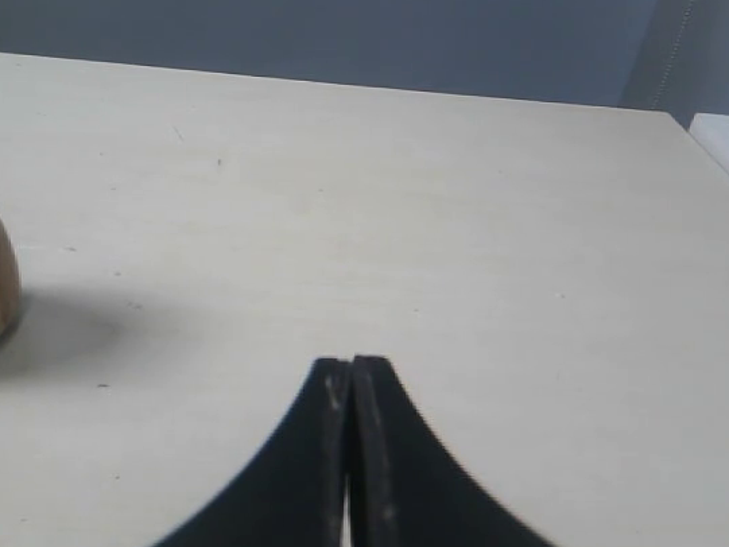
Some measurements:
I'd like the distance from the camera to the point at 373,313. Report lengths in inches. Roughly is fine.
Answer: Its depth is about 16 inches.
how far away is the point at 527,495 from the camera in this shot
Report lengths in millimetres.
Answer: Approximately 312 millimetres.
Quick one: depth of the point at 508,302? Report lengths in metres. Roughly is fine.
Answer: Close to 0.42 metres.
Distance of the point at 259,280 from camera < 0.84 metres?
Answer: Yep
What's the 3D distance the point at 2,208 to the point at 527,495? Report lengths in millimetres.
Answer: About 367 millimetres.
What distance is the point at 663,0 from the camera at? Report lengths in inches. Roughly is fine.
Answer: Roughly 35 inches from the viewpoint.
